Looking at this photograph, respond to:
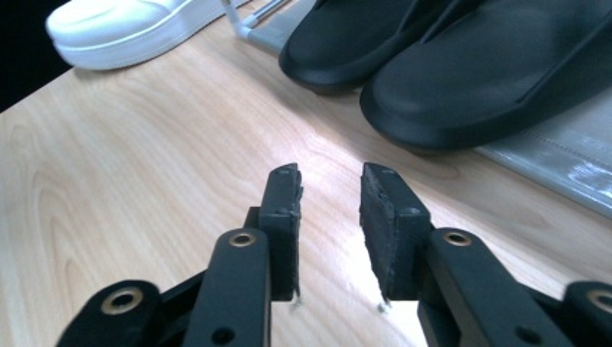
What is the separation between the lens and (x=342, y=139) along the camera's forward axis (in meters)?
0.228

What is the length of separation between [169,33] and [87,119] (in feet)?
0.406

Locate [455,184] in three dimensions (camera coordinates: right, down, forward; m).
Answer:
(0.091, 0.007, 0.189)

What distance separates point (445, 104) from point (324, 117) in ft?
0.307

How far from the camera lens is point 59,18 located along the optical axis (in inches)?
12.74

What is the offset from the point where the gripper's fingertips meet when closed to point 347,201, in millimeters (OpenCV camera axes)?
(18, 12, 87)

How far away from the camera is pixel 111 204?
0.799 feet

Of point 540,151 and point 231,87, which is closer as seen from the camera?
point 540,151

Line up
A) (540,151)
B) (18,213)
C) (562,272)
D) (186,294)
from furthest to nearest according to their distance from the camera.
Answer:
(18,213), (540,151), (562,272), (186,294)

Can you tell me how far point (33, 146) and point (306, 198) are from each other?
0.292 m

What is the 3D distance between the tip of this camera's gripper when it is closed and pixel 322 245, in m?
0.083

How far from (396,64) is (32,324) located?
28.9 cm

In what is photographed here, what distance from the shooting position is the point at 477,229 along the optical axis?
172 mm

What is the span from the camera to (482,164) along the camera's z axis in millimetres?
193

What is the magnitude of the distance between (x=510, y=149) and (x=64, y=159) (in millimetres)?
359

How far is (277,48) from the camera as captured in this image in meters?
0.295

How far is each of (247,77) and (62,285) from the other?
8.49 inches

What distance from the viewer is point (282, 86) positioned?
275mm

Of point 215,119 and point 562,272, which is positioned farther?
point 215,119

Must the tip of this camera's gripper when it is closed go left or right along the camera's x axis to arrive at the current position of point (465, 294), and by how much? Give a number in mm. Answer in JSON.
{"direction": "right", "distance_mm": 20}

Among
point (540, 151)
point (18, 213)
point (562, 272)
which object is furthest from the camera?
point (18, 213)

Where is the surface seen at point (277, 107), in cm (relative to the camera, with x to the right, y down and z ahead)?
(-2.3, -5.4, 26.1)

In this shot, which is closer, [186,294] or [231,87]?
[186,294]

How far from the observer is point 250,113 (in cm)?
26.5

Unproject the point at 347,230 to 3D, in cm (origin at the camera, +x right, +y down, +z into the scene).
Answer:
(2.5, 3.4, 18.9)

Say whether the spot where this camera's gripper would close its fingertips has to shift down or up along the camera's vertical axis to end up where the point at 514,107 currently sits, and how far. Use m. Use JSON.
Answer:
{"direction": "up", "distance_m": 0.042}

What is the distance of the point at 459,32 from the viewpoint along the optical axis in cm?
20.7
